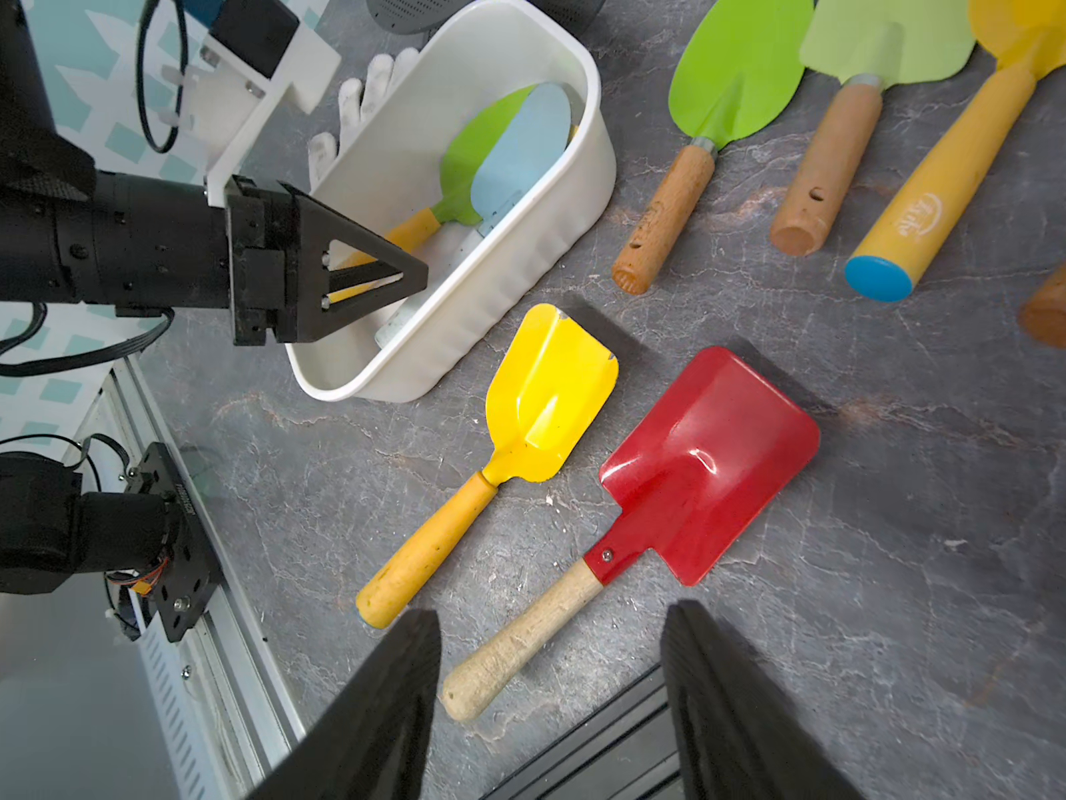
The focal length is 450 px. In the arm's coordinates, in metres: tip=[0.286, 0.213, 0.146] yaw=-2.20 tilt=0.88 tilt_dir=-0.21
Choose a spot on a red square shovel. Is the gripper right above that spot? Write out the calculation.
Red square shovel: pixel (703, 463)
Going straight down, the gripper lands at: (682, 590)
Offset right in the image ≈ 0.016 m
Offset up in the image ≈ 0.053 m
Image right, in the arm's axes = (cos(yaw), sin(yaw)) = (cos(-2.20), sin(-2.20)) = (-0.589, -0.808)
Image up, in the arm's axes = (-sin(yaw), cos(yaw)) = (0.808, -0.589)
Move = offset right × image right + offset up × image up = 0.016 × (-0.589, -0.808) + 0.053 × (0.808, -0.589) = (0.033, -0.044) m
New position = tip + move = (0.286, 0.213) + (0.033, -0.044) = (0.319, 0.169) m
Length of the move = √(0.033² + (-0.044)²) = 0.055 m
Lined up (within 0.02 m)? 0.055 ≥ 0.02, so no
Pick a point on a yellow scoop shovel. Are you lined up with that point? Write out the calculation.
Yellow scoop shovel: pixel (544, 402)
Going straight down, the gripper lands at: (682, 590)
Offset right in the image ≈ -0.070 m
Offset up in the image ≈ 0.093 m
Image right, in the arm's axes = (cos(yaw), sin(yaw)) = (cos(-2.20), sin(-2.20)) = (-0.589, -0.808)
Image up, in the arm's axes = (-sin(yaw), cos(yaw)) = (0.808, -0.589)
Move = offset right × image right + offset up × image up = -0.070 × (-0.589, -0.808) + 0.093 × (0.808, -0.589) = (0.116, 0.002) m
New position = tip + move = (0.286, 0.213) + (0.116, 0.002) = (0.402, 0.215) m
Length of the move = √(0.116² + 0.002²) = 0.116 m
Lined up (within 0.02 m)? 0.116 ≥ 0.02, so no
